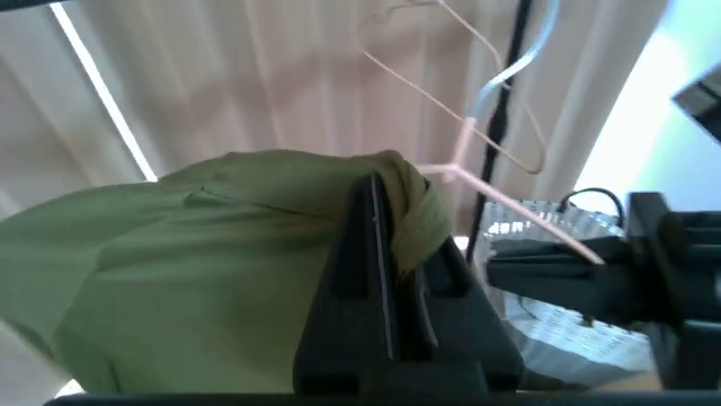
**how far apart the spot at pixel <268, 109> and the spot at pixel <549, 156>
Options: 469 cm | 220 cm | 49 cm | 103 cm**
103 cm

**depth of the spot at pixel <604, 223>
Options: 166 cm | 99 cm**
99 cm

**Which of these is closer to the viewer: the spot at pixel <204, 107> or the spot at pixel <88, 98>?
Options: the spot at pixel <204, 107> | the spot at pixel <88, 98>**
the spot at pixel <88, 98>

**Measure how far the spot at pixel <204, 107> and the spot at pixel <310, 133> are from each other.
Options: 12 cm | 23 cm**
23 cm

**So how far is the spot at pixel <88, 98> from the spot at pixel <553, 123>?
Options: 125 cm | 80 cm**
125 cm

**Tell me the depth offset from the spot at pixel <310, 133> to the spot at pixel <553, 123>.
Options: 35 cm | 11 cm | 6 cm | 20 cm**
35 cm

